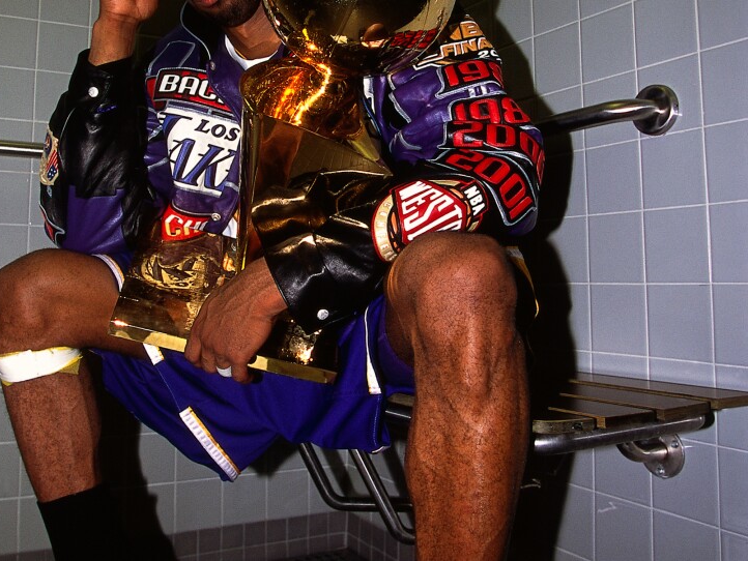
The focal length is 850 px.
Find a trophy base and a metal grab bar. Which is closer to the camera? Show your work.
Trophy base: at (181, 315), depth ≈ 114.9 cm
Metal grab bar: at (636, 111), depth ≈ 137.7 cm
Compare the depths: 114.9 < 137.7
Answer: trophy base
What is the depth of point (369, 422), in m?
1.185
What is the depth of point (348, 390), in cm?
117.0
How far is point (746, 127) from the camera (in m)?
1.292
